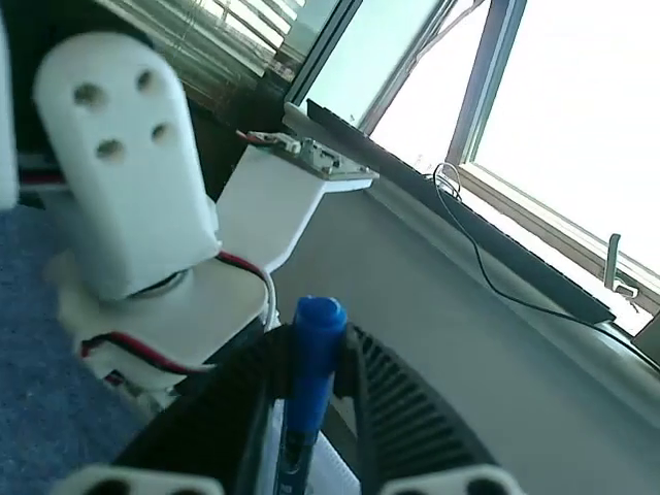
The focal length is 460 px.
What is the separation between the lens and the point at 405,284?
52.8cm

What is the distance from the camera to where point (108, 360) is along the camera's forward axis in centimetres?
12.9

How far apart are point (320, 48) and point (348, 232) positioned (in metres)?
0.281

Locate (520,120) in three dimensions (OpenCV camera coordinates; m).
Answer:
(0.324, -0.233, 0.852)

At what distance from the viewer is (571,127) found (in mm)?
782

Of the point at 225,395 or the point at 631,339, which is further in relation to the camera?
the point at 631,339

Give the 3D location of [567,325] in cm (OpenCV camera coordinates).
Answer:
(19.0, 6.5, 39.5)

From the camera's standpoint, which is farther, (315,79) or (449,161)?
(449,161)

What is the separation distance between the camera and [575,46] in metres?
0.762

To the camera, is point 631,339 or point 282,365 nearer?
point 282,365

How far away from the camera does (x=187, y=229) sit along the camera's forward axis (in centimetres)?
11.7

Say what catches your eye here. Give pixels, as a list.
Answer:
- blue pen [317,321]

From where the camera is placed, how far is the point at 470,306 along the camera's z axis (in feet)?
1.569

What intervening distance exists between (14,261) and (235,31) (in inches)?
15.74

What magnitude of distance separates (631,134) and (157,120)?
0.798 meters

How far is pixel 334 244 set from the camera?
59.9 cm

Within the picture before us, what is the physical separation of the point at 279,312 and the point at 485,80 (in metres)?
0.582

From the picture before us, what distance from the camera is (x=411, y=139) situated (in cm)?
89.7
